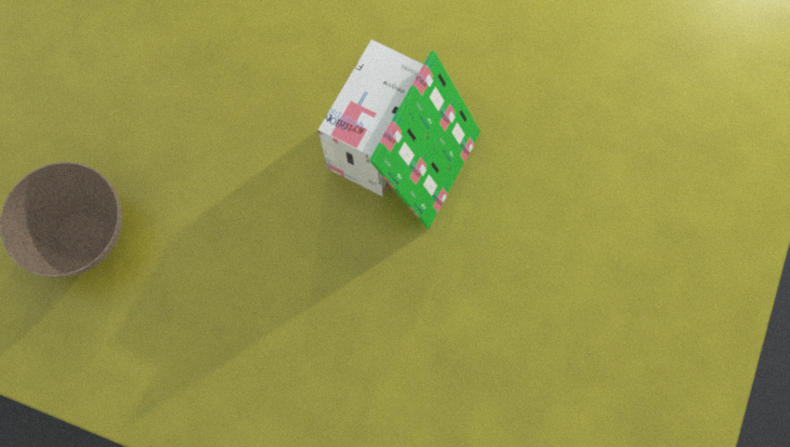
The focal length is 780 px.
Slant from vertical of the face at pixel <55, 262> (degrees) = 41
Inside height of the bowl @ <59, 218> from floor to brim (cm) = 5.4
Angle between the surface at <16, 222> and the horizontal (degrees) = 68
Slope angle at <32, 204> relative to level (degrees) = 60
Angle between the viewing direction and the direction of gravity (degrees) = 15
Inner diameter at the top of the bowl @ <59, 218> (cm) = 10.8
